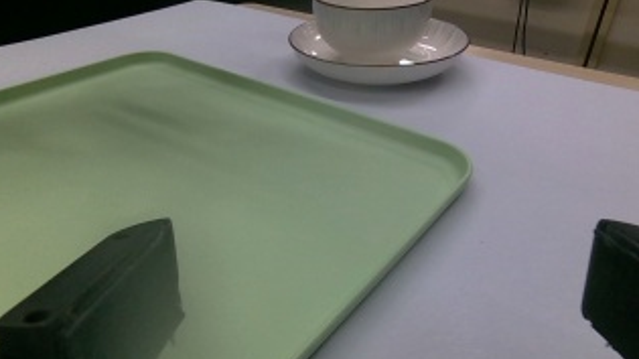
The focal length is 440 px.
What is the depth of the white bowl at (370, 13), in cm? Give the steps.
Actual span ≈ 10.3 cm
Opposite edges: (315, 19), (429, 19)
Span in the image = 429 - 315 = 114 px
Distance = focal length · actual span / span in the image = 440 · 10.3 / 114 = 39.8 cm
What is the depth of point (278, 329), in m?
0.20
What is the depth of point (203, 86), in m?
0.41
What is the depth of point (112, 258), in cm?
7.1
